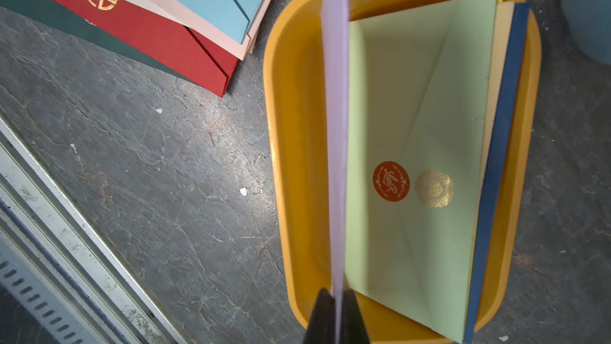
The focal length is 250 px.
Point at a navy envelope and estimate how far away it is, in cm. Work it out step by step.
Position in the image: (502, 127)
Opposite edges: (465, 342), (522, 4)
Size in the image = sqrt((522 - 465)**2 + (342 - 4)**2) = 343 px
True size ~ 21.3 cm
Distance from the camera = focal length * true size / size in the image = 250 * 21.3 / 343 = 15.5 cm
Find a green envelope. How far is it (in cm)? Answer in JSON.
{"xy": [413, 127], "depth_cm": 16.9}
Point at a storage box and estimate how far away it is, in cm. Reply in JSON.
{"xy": [278, 127], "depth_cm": 16.0}
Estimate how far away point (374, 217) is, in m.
0.203
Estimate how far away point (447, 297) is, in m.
0.184
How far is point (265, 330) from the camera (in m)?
0.280
